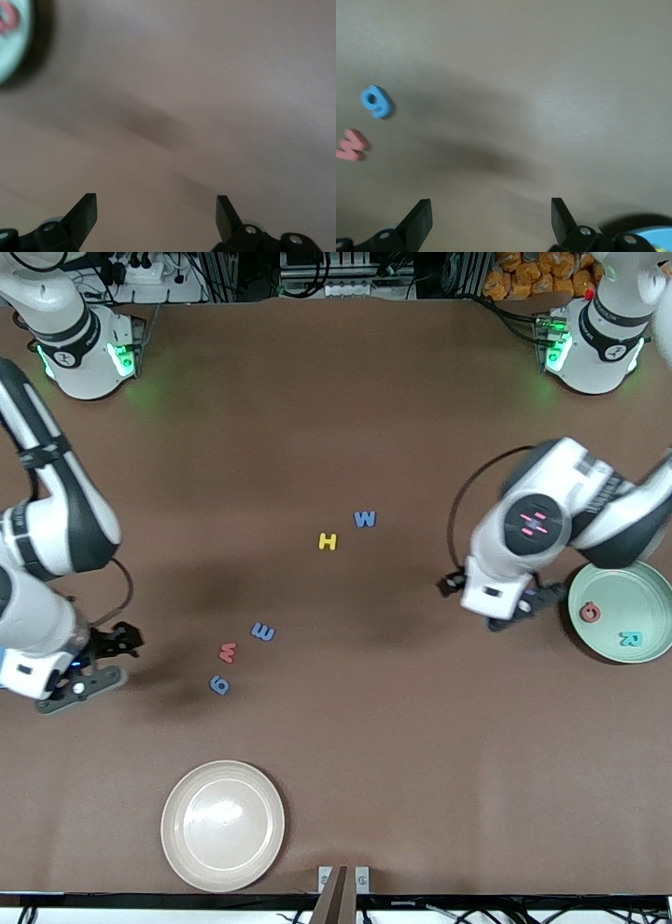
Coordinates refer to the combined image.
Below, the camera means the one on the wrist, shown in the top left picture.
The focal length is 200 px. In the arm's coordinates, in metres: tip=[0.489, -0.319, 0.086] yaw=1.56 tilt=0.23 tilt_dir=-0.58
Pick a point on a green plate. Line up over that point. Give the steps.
Green plate: at (11, 42)
Where the gripper would land: (170, 157)
Gap right in the picture ≈ -0.173 m
Gap up in the picture ≈ 0.138 m
Picture right, in the arm's axes = (cos(yaw), sin(yaw)) = (cos(1.56), sin(1.56)) = (0.011, 1.000)
Picture up, in the arm's axes = (-sin(yaw), cos(yaw)) = (-1.000, 0.011)
Move = gap right · picture right + gap up · picture up = -0.173 · (0.011, 1.000) + 0.138 · (-1.000, 0.011) = (-0.140, -0.171) m
Goal = tip + move = (0.489, -0.319) + (-0.140, -0.171) = (0.349, -0.490) m
Distance to move = √((-0.140)² + (-0.171)²) = 0.221 m
Lined up before the move (within 0.02 m)? 0.221 ≥ 0.02, so no
